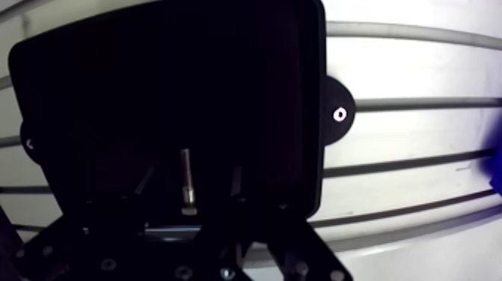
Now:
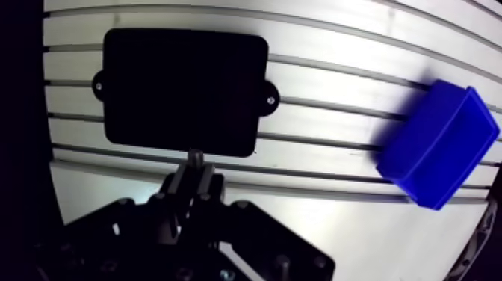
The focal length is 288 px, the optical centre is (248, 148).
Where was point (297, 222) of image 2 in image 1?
[382, 274]
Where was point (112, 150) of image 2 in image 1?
hidden
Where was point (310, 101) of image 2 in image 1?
[400, 99]
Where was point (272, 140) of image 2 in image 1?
[345, 176]
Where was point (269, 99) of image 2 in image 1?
[336, 113]
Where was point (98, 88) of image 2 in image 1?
[31, 147]
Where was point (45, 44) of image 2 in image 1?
out of view
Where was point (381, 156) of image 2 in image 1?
[492, 163]
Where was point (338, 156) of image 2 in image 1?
[439, 177]
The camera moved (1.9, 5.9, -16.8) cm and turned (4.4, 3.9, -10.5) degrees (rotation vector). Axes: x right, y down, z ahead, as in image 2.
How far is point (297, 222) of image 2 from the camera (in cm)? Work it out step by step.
Same point in image 1: (382, 274)
Lens distortion: too large to triangulate
Depth ≈ 41.3 cm
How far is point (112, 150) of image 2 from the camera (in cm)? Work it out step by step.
Same point in image 1: hidden, so can't triangulate
Depth ≈ 38.0 cm
